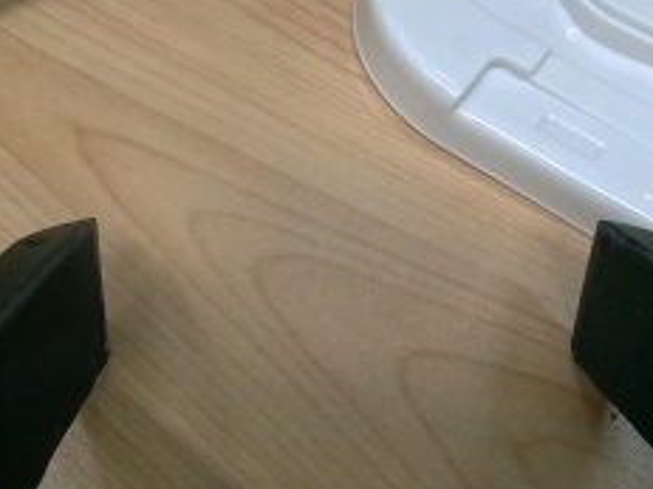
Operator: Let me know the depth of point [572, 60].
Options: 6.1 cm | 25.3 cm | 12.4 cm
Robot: 12.4 cm
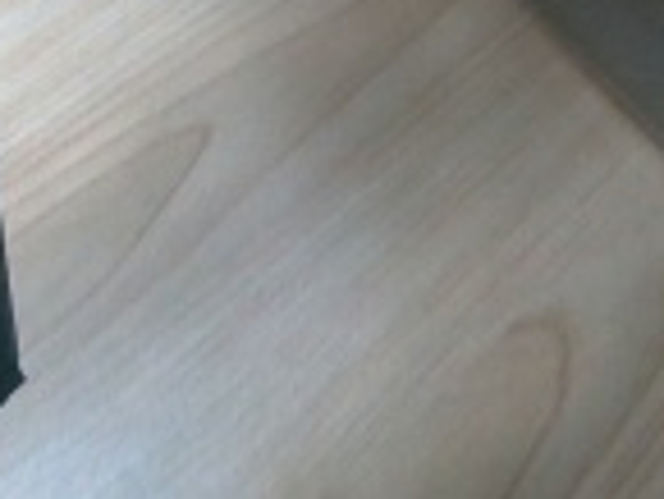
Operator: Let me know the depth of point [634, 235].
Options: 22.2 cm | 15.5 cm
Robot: 15.5 cm
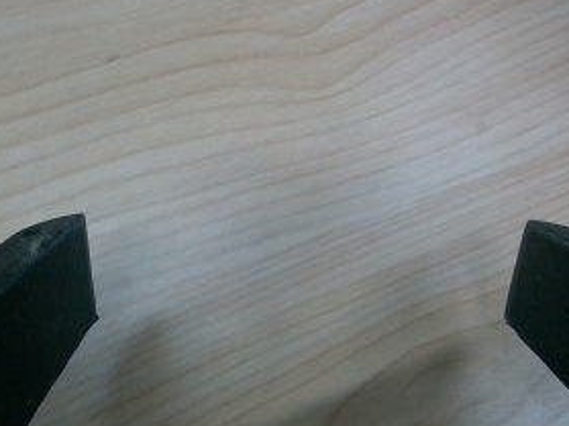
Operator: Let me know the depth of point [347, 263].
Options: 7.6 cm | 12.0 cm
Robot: 12.0 cm
